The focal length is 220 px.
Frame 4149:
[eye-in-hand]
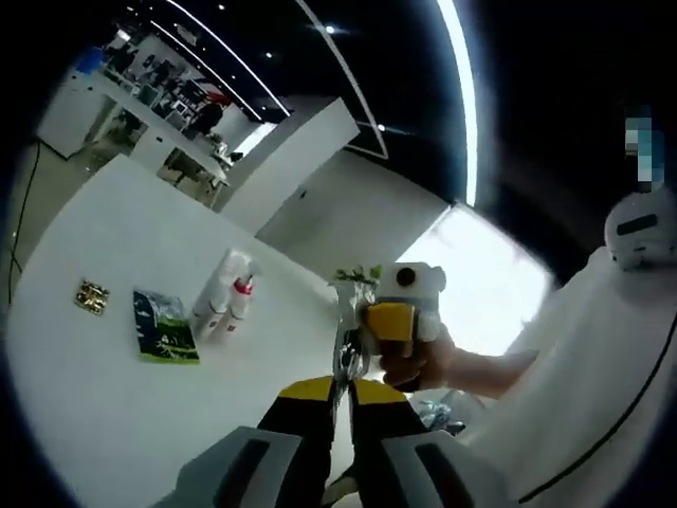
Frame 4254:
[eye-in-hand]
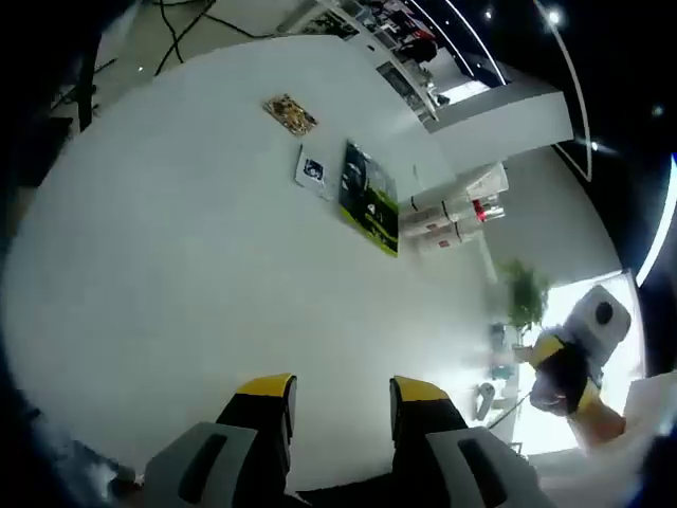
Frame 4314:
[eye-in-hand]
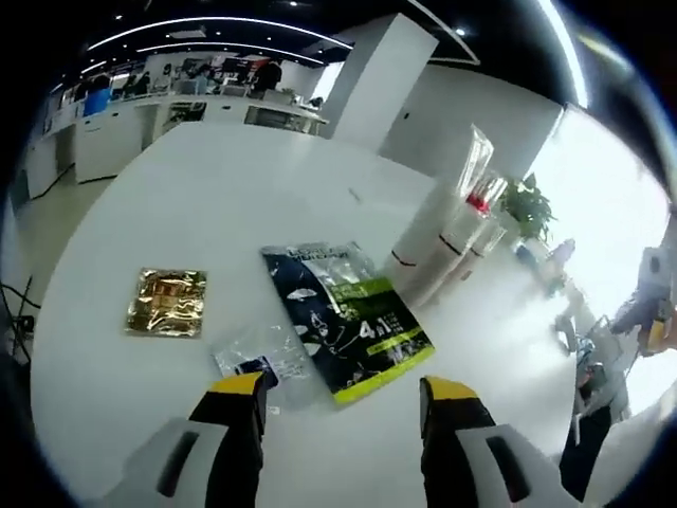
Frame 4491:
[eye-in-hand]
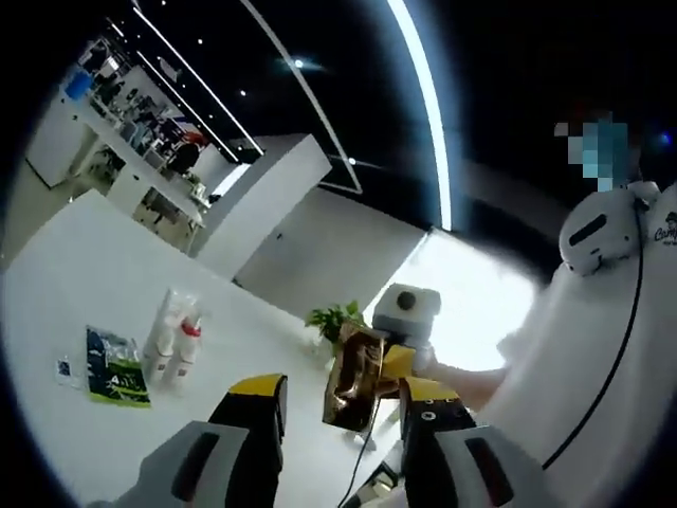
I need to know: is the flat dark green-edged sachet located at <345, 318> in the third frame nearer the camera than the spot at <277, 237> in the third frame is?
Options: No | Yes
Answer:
Yes
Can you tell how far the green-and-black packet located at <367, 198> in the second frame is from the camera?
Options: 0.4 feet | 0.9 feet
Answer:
0.9 feet
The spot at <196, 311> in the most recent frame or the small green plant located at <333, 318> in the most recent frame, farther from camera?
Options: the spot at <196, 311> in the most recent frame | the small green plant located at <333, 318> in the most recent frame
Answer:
the small green plant located at <333, 318> in the most recent frame
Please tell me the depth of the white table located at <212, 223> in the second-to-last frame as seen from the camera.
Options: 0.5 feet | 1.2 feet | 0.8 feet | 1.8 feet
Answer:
0.8 feet
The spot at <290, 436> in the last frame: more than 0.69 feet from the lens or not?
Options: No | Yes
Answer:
Yes
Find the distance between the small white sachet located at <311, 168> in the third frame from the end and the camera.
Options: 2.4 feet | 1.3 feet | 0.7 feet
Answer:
0.7 feet
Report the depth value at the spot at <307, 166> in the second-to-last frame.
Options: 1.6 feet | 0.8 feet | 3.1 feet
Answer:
1.6 feet
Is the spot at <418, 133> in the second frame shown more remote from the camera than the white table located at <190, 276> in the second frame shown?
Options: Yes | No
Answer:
Yes
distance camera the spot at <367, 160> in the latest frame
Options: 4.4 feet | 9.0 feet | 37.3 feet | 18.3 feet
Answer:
9.0 feet
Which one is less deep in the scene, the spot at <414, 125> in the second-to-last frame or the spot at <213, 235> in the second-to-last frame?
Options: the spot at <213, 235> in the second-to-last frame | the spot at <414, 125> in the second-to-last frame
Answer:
the spot at <213, 235> in the second-to-last frame
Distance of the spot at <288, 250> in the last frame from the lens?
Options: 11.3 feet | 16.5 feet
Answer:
11.3 feet
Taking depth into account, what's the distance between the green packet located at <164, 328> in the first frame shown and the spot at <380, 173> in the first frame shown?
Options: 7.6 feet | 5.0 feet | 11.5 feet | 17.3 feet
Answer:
11.5 feet
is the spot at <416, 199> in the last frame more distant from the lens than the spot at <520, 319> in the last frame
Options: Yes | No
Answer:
Yes
